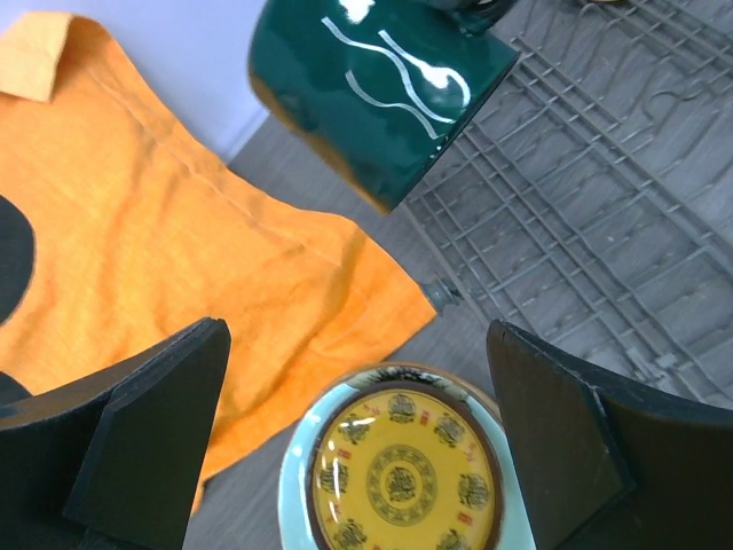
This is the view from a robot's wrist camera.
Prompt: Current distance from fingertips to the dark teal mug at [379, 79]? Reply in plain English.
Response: Distance from the fingertips to the dark teal mug at [379, 79]: 88 mm.

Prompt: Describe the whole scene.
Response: A glossy dark green mug with pale wavy lines is near the top, beside a metal wire rack on a grey surface. An orange cloth with black patches lies on the left, and a round yellow patterned object with a pale blue rim is at the bottom. Two dark gripper fingers reach in from the lower corners.

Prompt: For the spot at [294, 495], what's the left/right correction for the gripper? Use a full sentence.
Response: Lining my fingers up with the spot at [294, 495] takes a sideways move of 54 mm to the left.

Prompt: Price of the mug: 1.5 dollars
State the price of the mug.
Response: The mug costs 1.5 dollars.

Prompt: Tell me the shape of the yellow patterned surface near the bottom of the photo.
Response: It is round.

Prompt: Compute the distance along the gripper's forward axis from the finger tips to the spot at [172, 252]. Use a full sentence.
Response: The fingertips would draw even with the spot at [172, 252] after a forward move of 165 mm.

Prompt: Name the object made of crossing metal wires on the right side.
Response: It is a wire rack.

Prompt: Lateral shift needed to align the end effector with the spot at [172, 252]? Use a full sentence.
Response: Lining my fingers up with the spot at [172, 252] takes a sideways move of 152 mm to the left.

